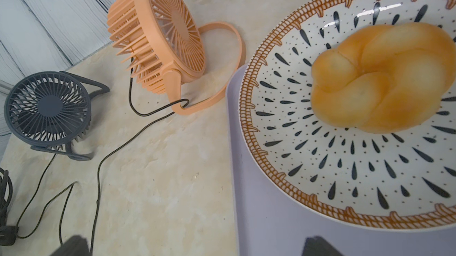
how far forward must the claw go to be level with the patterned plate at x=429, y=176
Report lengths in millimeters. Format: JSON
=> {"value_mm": 64}
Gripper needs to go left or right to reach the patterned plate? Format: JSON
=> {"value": "right"}
